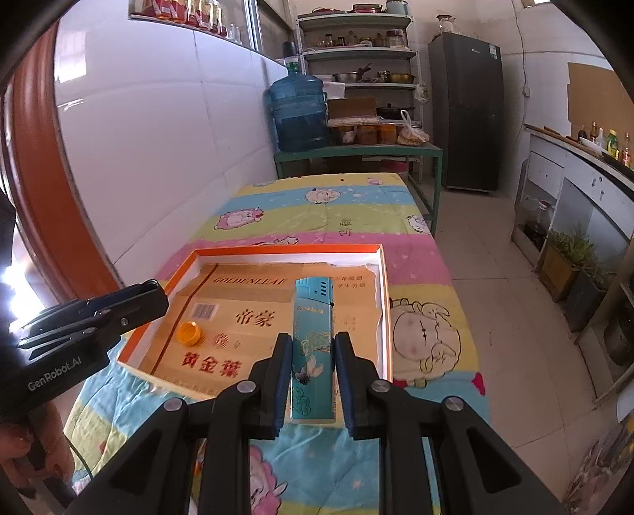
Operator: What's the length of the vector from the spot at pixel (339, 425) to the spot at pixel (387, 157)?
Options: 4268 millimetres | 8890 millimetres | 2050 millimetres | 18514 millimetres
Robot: 2050 millimetres
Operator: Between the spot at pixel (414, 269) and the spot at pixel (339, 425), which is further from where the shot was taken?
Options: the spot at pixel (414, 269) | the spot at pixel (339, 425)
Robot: the spot at pixel (414, 269)
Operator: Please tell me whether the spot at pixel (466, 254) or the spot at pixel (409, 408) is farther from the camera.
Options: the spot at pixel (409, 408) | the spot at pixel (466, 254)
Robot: the spot at pixel (466, 254)
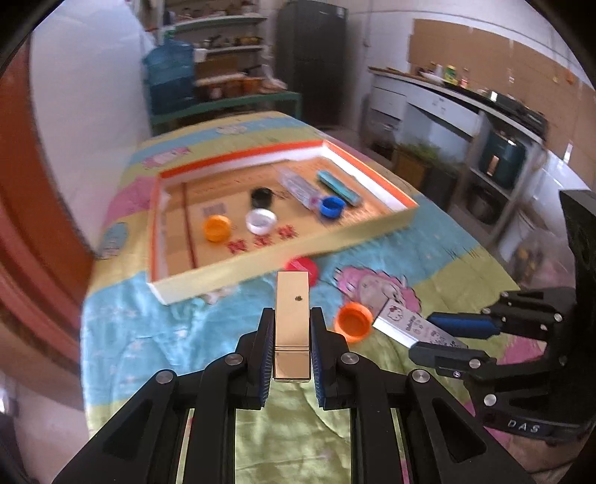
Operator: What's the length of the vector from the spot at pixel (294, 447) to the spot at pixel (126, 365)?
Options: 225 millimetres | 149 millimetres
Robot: 149 millimetres
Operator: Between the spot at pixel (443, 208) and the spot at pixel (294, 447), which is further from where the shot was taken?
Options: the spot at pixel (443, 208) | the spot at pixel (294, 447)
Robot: the spot at pixel (443, 208)
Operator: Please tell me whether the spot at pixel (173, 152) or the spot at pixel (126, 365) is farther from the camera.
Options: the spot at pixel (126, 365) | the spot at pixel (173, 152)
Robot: the spot at pixel (173, 152)
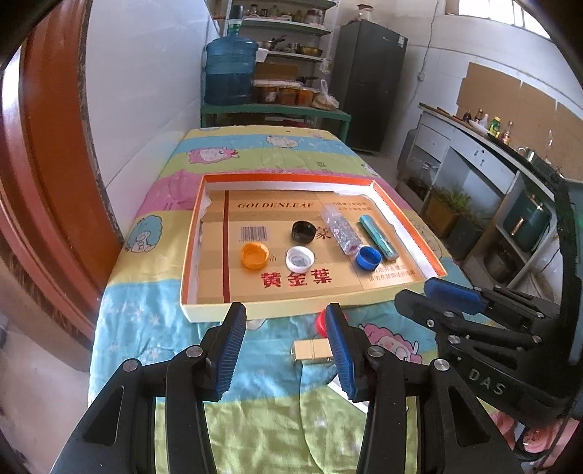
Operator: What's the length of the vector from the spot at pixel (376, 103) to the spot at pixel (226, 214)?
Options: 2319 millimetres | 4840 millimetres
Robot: 2319 millimetres
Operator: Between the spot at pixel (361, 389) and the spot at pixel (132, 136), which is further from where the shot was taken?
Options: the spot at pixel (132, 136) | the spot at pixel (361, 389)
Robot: the spot at pixel (132, 136)
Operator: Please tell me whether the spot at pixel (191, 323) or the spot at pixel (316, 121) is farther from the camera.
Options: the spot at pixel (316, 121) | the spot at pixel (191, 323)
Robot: the spot at pixel (316, 121)
